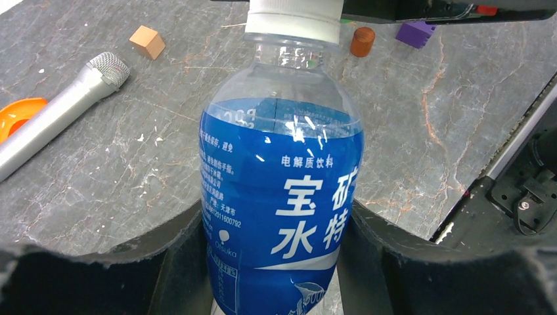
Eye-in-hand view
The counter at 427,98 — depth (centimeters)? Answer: 38.5 cm
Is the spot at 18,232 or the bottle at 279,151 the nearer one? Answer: The bottle at 279,151
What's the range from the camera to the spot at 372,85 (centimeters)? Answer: 39.4 cm
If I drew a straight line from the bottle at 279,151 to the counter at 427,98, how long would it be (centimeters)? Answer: 37.6 cm
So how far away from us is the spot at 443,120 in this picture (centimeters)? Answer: 37.4 cm
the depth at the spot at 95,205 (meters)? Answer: 0.347 m
